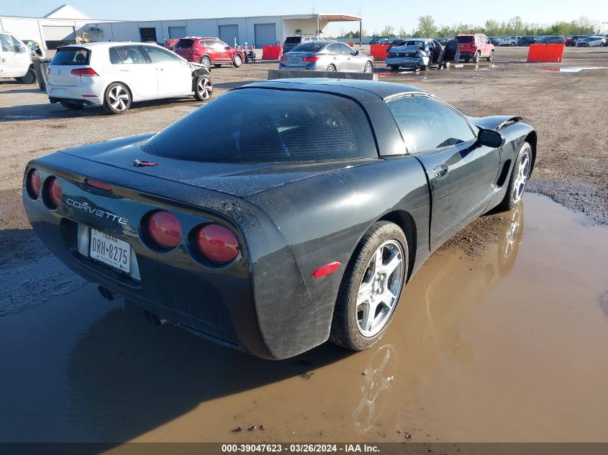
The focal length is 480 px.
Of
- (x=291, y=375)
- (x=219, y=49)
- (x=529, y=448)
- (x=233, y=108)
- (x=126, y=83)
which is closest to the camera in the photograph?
(x=529, y=448)

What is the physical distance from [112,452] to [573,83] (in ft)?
64.4

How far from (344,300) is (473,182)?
5.76 feet

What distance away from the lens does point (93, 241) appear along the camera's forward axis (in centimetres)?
246

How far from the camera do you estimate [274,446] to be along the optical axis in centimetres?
211

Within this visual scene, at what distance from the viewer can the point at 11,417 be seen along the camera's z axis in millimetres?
2227

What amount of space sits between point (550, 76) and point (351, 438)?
21.6 m

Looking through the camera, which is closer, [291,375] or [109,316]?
[291,375]

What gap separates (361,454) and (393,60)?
76.2 ft

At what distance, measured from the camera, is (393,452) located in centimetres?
208

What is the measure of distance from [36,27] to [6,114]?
46.7 meters

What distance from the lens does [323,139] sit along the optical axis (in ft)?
8.88

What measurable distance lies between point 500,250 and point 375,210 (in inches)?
81.9

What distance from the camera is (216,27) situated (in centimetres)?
5291

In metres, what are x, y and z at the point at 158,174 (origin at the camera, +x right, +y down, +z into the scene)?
(-0.71, -0.26, 2.34)

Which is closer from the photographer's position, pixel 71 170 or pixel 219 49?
pixel 71 170

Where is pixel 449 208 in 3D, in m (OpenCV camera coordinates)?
(0.99, -0.13, 3.25)

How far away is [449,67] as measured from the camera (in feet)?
85.7

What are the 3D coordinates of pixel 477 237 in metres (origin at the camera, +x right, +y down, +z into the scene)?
(1.58, 0.09, 4.33)

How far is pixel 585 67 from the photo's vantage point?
24.5 metres

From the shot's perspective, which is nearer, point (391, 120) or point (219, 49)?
point (391, 120)

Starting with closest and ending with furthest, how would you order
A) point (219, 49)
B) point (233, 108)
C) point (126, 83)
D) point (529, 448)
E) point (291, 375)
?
point (529, 448) < point (291, 375) < point (233, 108) < point (126, 83) < point (219, 49)

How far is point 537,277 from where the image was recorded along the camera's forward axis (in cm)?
362
